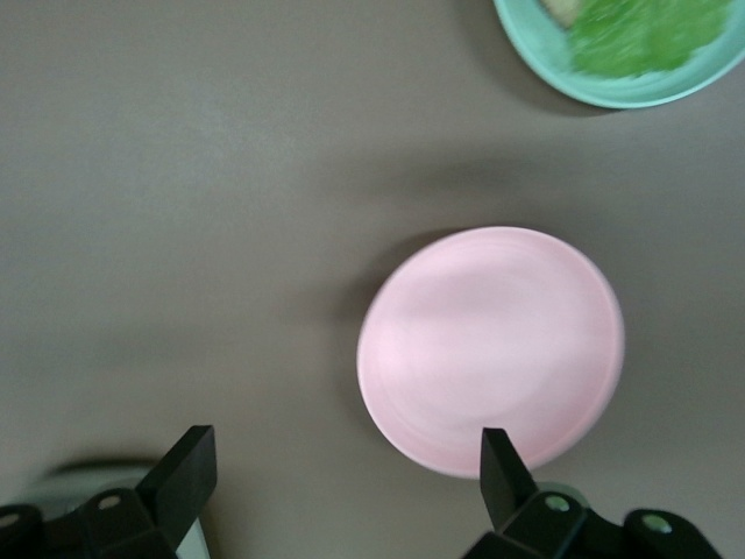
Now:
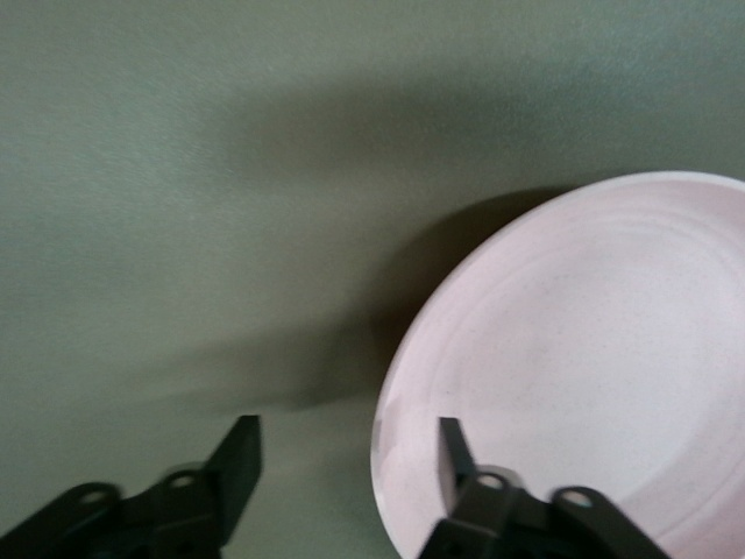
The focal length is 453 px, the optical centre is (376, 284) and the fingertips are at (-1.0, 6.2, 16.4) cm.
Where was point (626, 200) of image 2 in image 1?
[503, 239]
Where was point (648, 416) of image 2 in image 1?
[518, 362]
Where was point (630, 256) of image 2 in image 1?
[507, 269]
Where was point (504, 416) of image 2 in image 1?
[435, 348]
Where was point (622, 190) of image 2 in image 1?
[497, 233]
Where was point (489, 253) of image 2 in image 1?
[429, 255]
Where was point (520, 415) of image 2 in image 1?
[444, 349]
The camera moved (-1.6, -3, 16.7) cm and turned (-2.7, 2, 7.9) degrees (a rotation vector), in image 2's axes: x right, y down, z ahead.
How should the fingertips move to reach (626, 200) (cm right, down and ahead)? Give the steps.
Same point in image 1: (503, 239)
Lens distortion: small
Corrected for the turn = (503, 239) rotated by (2.7, -2, -7.9) degrees = (478, 202)
Disparity in x = 478 - 626 = -148 px
Pixels from centre = 478 - 376 = 102 px
Depth = (focal length * move right - pixels from centre * move ahead) / disparity = (453 * (-1.6) - 102 * 16.7) / (-148) = (-724.8 - 1703.4) / (-148) = -2428.2 / (-148) = 16.4 cm
Right of the camera ~ 9.2 cm
Down from the camera ~ -3.1 cm
From the fingertips = (right, down, depth) - fingertips = (9.2, -3.1, 16.4) - (-1.0, 6.2, 16.4) = (10.2, -9.3, 0.0) cm
Is that point where the fingertips would close? no
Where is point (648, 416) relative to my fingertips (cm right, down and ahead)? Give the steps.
Same point in image 1: (518, 362)
Lens distortion: small
Corrected for the turn = (518, 362) rotated by (2.7, -2, -7.9) degrees = (508, 321)
Disparity in x = 508 - 648 = -140 px
Pixels from centre = 508 - 376 = 132 px
Depth = (focal length * move right - pixels from centre * move ahead) / disparity = (453 * (-1.6) - 132 * 16.7) / (-140) = (-724.8 - 2204.4) / (-140) = -2929.2 / (-140) = 20.9 cm
Right of the camera ~ 12.7 cm
Down from the camera ~ 6.2 cm
From the fingertips = (right, down, depth) - fingertips = (12.7, 6.2, 20.9) - (-1.0, 6.2, 16.4) = (13.7, 0.0, 4.5) cm
Is that point where the fingertips would close? no
